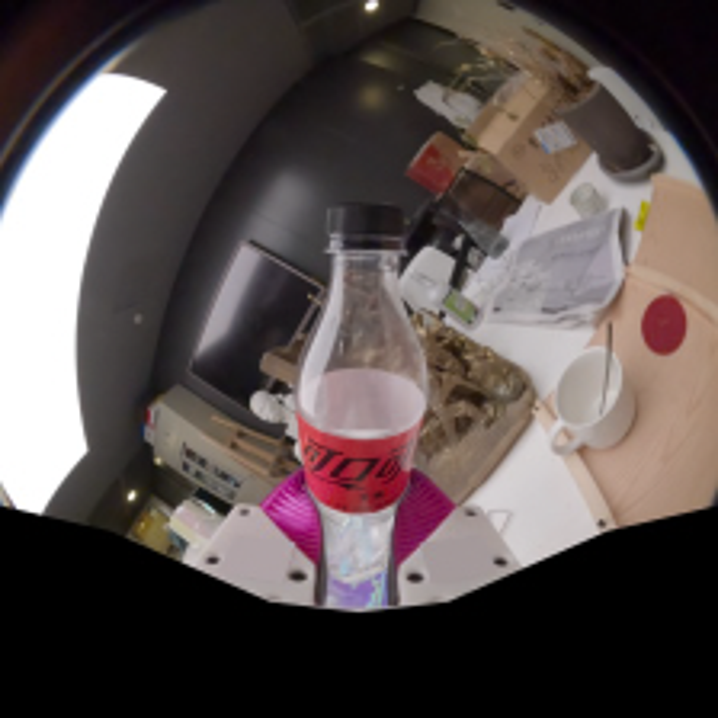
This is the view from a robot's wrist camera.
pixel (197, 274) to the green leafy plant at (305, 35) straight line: Not in the image.
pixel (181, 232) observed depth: 194 centimeters.
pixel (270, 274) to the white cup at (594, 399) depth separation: 198 centimeters.
